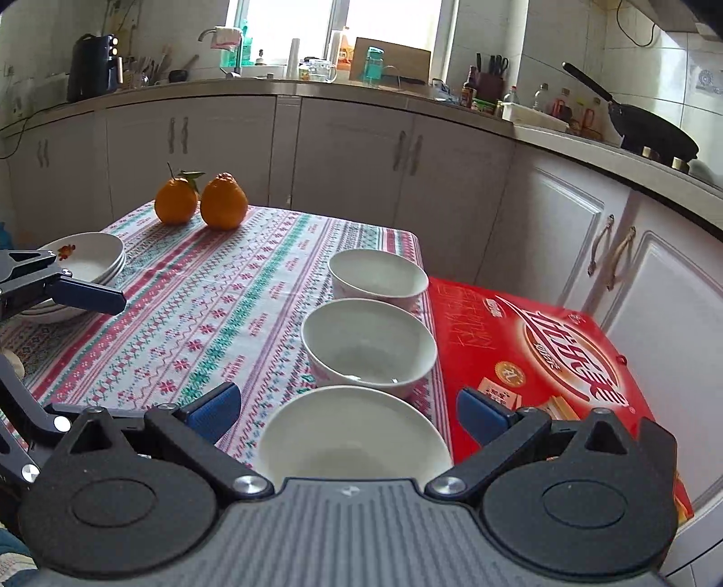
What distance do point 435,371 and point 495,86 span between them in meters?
1.475

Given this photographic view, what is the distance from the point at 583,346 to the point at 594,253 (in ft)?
0.968

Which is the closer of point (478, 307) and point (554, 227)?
point (478, 307)

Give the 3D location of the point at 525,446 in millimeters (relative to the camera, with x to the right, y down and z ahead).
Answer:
(43, 34, 70)

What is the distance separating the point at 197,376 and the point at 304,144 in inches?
38.99

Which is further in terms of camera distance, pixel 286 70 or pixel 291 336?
pixel 286 70

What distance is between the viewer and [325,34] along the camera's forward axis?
123.9 centimetres

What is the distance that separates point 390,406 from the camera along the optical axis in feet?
0.694

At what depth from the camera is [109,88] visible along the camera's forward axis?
0.920 metres

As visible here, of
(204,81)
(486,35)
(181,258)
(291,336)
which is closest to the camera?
(291,336)

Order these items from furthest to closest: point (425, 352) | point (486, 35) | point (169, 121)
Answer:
1. point (486, 35)
2. point (169, 121)
3. point (425, 352)

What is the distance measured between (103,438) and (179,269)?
38.4 centimetres

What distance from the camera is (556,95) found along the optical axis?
990 millimetres

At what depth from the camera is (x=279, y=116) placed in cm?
97.9

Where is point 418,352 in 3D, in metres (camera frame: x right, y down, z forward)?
(0.058, 0.036, 0.282)

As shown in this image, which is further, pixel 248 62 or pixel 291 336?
pixel 248 62

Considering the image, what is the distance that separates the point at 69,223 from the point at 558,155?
199.8 centimetres

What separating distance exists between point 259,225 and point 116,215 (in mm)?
1095

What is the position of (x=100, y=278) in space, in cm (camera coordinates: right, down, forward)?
(-26.3, -3.3, 28.5)

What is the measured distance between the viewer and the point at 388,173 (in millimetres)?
1087

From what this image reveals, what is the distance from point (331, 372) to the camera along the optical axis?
0.225 m

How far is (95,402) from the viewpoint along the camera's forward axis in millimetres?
215

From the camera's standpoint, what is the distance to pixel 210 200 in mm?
483
